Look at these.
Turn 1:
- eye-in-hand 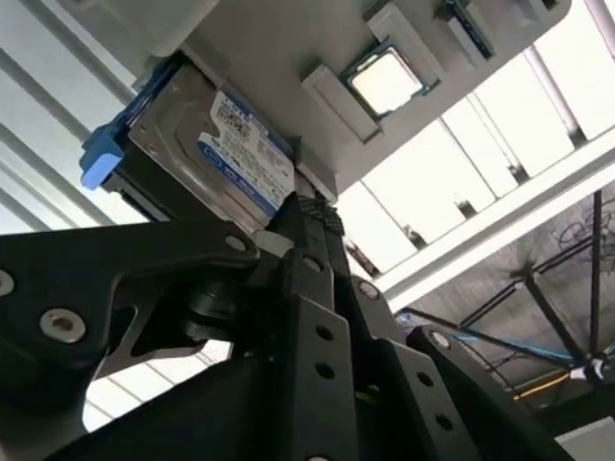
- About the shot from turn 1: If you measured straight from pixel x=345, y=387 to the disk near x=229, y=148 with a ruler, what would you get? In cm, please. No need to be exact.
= 17
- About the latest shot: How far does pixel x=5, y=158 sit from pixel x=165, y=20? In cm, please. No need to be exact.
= 23
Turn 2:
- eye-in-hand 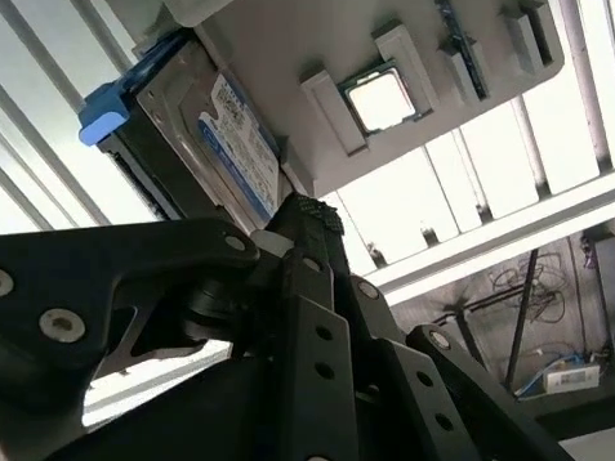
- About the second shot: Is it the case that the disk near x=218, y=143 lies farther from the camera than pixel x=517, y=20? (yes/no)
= no
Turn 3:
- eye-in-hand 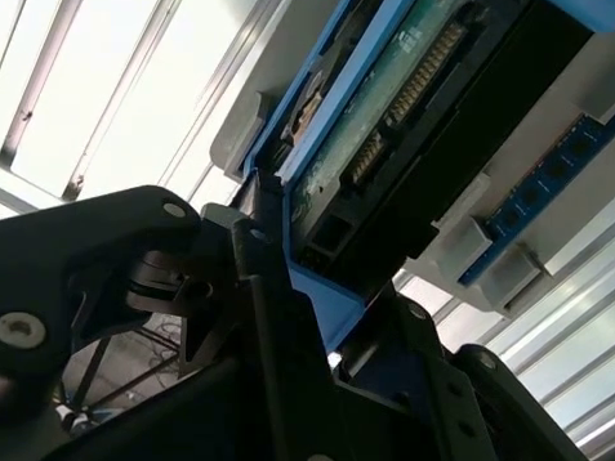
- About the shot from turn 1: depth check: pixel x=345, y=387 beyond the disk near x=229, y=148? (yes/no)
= no
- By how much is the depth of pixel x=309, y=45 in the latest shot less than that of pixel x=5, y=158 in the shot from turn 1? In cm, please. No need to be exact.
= 8
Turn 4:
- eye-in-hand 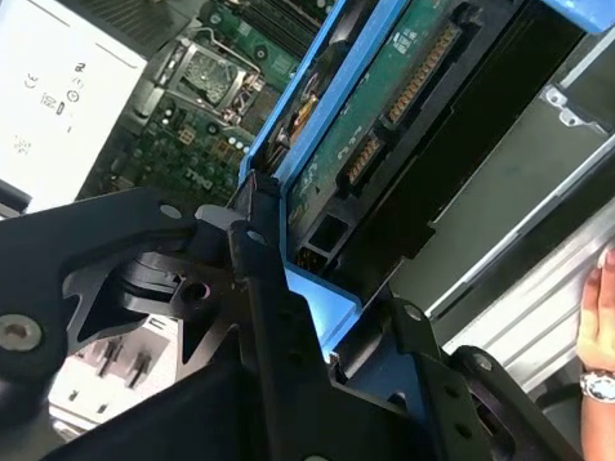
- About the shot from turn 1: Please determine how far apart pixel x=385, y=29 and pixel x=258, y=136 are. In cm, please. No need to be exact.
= 9
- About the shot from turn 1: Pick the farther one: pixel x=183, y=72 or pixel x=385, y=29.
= pixel x=385, y=29
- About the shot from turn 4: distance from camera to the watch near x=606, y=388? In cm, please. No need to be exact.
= 58
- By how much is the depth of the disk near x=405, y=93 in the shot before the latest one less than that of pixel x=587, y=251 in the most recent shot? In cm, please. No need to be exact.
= 42
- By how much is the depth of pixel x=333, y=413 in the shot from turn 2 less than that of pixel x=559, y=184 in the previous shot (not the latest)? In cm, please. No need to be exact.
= 19
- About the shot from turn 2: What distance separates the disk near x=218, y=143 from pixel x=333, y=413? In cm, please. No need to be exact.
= 16
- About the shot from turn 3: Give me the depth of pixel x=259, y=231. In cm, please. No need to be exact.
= 12
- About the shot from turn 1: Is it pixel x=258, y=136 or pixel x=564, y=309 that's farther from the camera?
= pixel x=564, y=309
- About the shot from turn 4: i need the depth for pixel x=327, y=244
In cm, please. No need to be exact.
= 13
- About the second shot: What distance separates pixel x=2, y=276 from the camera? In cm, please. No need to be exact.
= 7
